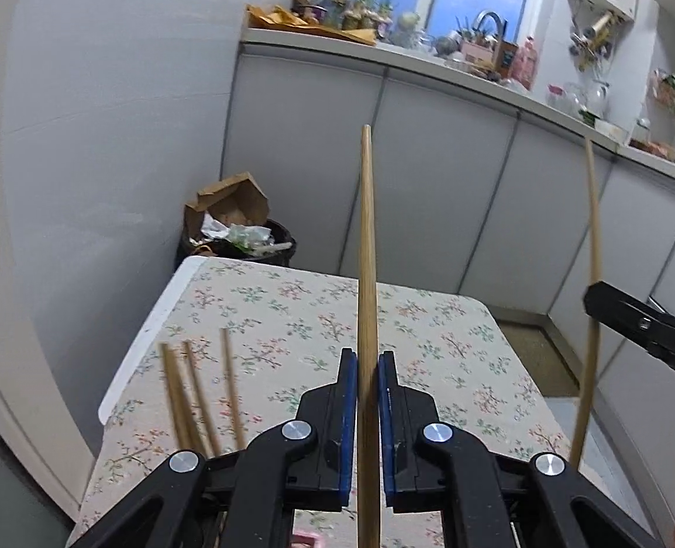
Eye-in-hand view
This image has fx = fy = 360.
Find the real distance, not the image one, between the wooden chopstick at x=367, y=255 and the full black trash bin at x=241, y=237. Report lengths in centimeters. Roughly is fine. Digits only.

63

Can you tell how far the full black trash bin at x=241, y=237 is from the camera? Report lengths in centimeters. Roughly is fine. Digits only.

73

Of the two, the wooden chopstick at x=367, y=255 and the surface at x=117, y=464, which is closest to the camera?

wooden chopstick at x=367, y=255

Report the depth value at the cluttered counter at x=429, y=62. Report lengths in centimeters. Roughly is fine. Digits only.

81

